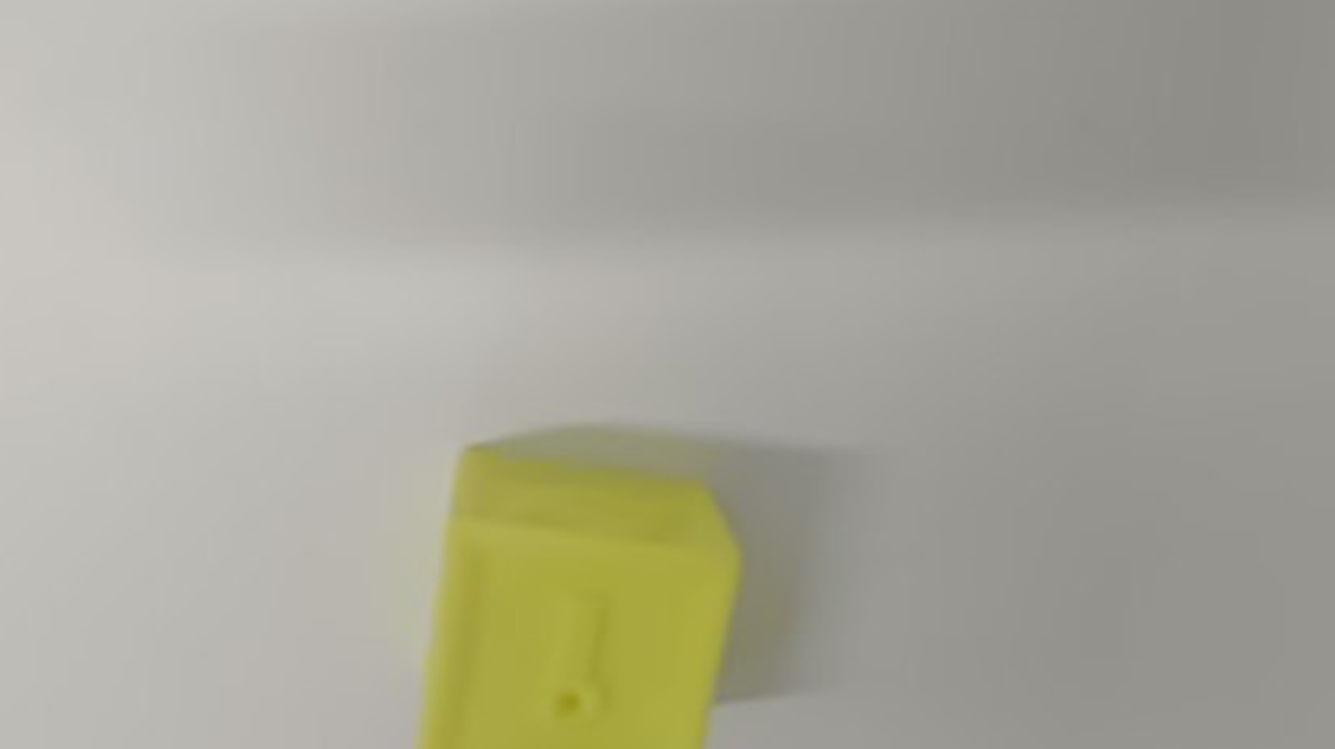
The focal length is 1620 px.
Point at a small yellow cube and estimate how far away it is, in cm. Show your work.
Position in the image: (593, 580)
Edges: (439, 615), (721, 656)
Size in pixels = √((721 - 439)² + (656 - 615)²) = 285 px
True size ≈ 5.3 cm
Depth = focal length × true size / size in pixels = 1620 × 5.3 / 285 = 30.1 cm
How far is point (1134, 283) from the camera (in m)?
0.332
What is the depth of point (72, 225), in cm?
32.8
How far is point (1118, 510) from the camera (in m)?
0.345
